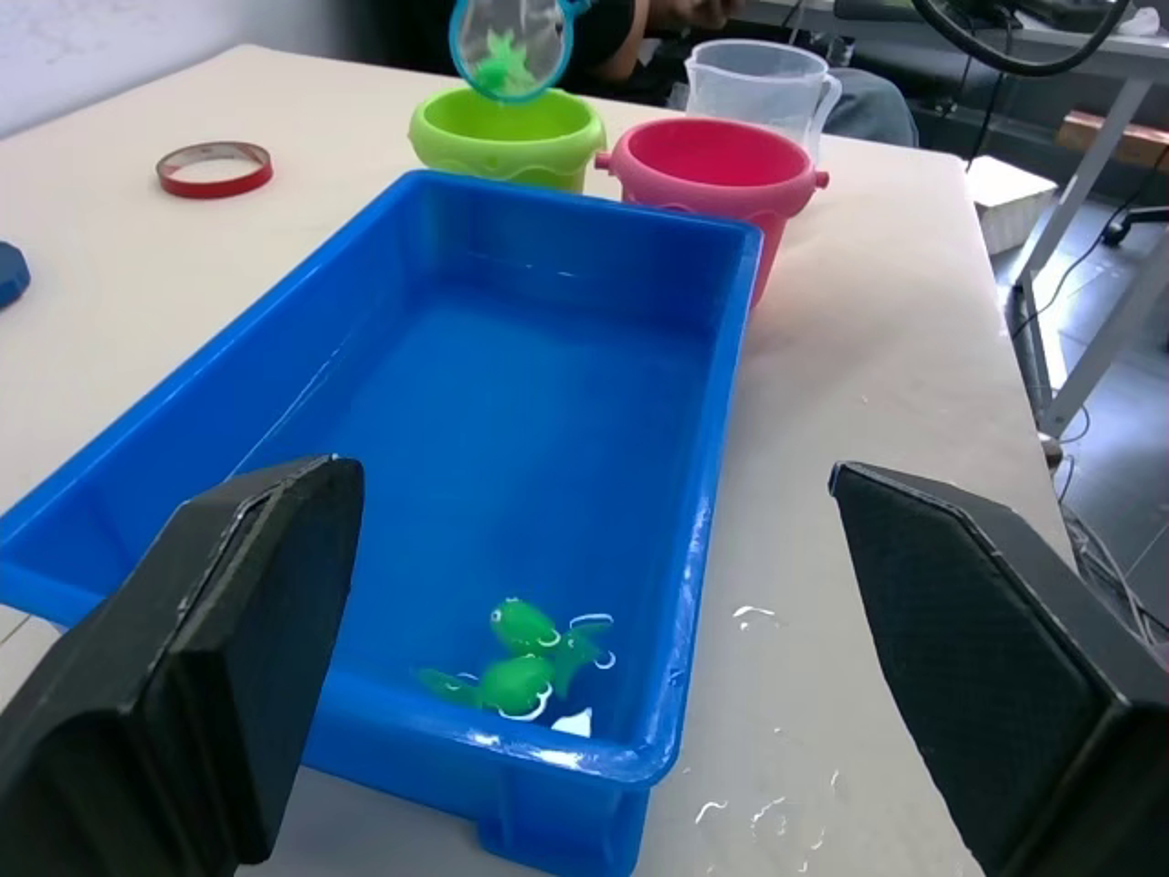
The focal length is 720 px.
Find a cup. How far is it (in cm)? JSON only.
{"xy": [777, 86], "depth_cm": 48.1}
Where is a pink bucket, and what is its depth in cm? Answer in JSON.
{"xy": [696, 165], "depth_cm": 46.8}
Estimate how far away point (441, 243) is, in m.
0.407
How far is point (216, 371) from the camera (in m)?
0.267
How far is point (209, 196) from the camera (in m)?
0.547
